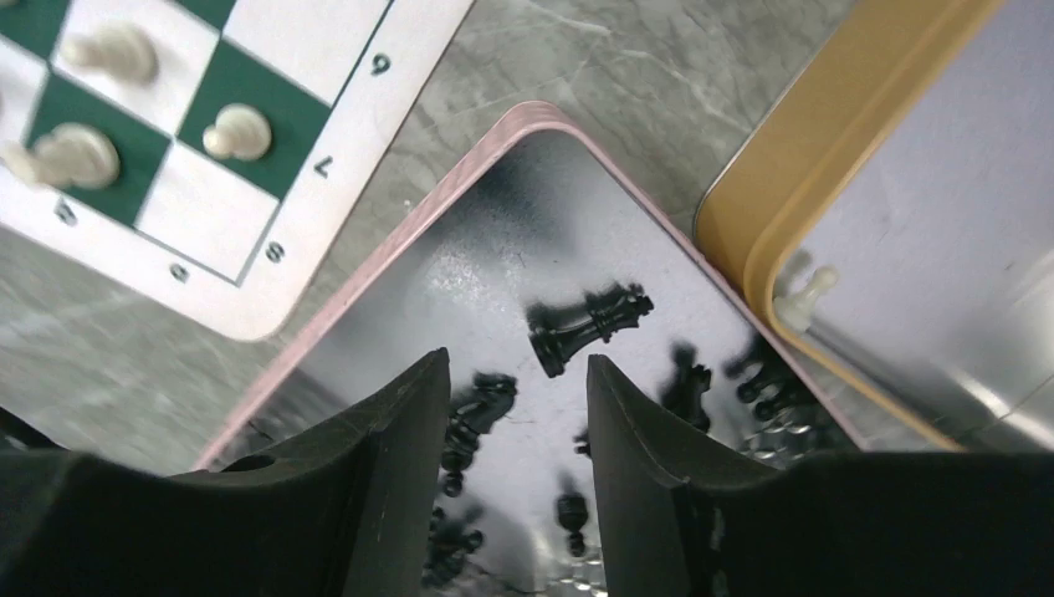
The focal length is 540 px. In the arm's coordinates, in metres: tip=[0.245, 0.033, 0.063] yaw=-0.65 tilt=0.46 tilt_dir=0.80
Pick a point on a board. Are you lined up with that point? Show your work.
Board: pixel (210, 230)
Spot straight below the gripper: (512, 285)
Offset right in the picture ≈ -0.104 m
Offset up in the picture ≈ 0.023 m
Picture right, in the arm's axes = (cos(yaw), sin(yaw)) = (cos(-0.65), sin(-0.65)) = (0.796, -0.605)
Picture up, in the arm's axes = (-sin(yaw), cos(yaw)) = (0.605, 0.796)
Move = offset right · picture right + offset up · picture up = -0.104 · (0.796, -0.605) + 0.023 · (0.605, 0.796) = (-0.069, 0.081) m
Target = tip + move = (0.245, 0.033) + (-0.069, 0.081) = (0.176, 0.114) m
Distance to move = √((-0.069)² + 0.081²) = 0.106 m
Lined up (within 0.02 m)? 0.106 ≥ 0.02, so no
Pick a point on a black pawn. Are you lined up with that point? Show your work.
Black pawn: pixel (572, 513)
Spot straight below the gripper: (512, 285)
Offset right in the picture ≈ 0.026 m
Offset up in the picture ≈ -0.115 m
Picture right, in the arm's axes = (cos(yaw), sin(yaw)) = (cos(-0.65), sin(-0.65)) = (0.796, -0.605)
Picture up, in the arm's axes = (-sin(yaw), cos(yaw)) = (0.605, 0.796)
Move = offset right · picture right + offset up · picture up = 0.026 · (0.796, -0.605) + (-0.115) · (0.605, 0.796) = (-0.049, -0.107) m
Target = tip + move = (0.245, 0.033) + (-0.049, -0.107) = (0.196, -0.074) m
Distance to move = √((-0.049)² + (-0.107)²) = 0.118 m
Lined up (within 0.02 m)? 0.118 ≥ 0.02, so no
